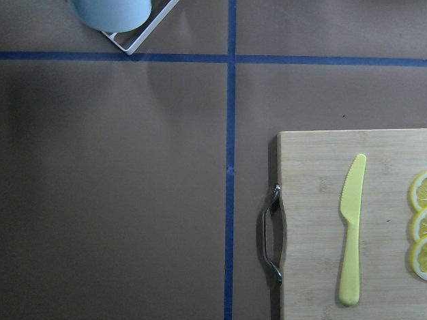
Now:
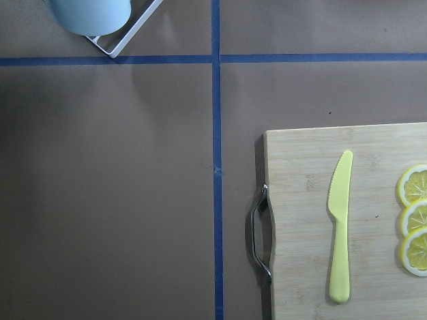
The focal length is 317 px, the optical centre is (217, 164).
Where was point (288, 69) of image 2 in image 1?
[304, 71]
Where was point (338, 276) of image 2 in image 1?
[348, 279]
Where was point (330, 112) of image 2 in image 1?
[344, 116]
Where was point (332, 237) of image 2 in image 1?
[343, 239]
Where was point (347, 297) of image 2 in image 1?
[357, 299]
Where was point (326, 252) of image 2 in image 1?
[337, 254]
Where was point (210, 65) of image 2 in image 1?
[225, 64]
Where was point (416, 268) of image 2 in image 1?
[426, 273]
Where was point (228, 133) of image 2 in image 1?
[241, 133]
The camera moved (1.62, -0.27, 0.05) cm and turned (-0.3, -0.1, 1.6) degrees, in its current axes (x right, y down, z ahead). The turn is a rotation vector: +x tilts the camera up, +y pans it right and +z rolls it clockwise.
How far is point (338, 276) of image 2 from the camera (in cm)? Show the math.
Match in image 1: (348, 279)
Lens distortion: small
With the camera's turn undone = (348, 279) rotated by (0.3, 0.1, -1.6) degrees = (352, 274)
Disparity in x = 352 − 338 = 14 px
Pixels from centre = 352 − 217 = 135 px
Depth = (focal length × move right − pixels from centre × move ahead) ÷ disparity = (317 × 1.62 − 135 × 0.05) ÷ 14 = (513.54 − 6.75) ÷ 14 = 506.79 ÷ 14 = 36.2 cm
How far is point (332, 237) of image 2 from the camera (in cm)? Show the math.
Match in image 1: (343, 239)
Lens distortion: small
With the camera's turn undone = (343, 239) rotated by (0.3, 0.1, -1.6) degrees = (346, 234)
Disparity in x = 346 − 332 = 14 px
Pixels from centre = 346 − 217 = 129 px
Depth = (focal length × move right − pixels from centre × move ahead) ÷ disparity = (317 × 1.62 − 129 × 0.05) ÷ 14 = (513.54 − 6.45) ÷ 14 = 507.09 ÷ 14 = 36.2 cm
